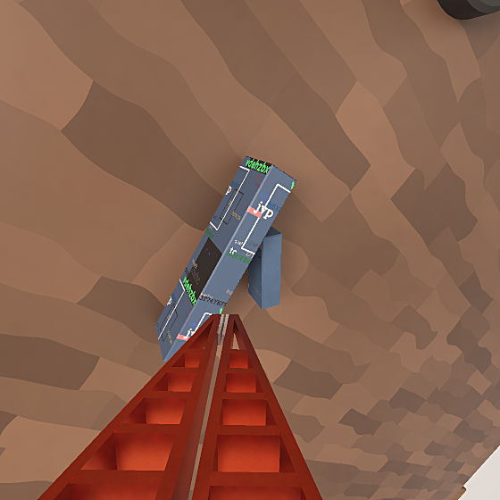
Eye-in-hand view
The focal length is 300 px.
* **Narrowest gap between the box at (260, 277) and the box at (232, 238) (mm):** 6
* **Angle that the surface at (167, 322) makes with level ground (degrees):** 90
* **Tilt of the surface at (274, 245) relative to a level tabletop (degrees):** 0
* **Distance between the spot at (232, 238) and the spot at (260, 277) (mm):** 47
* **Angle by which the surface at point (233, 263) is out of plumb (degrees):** 90
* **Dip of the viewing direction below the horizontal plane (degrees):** 56
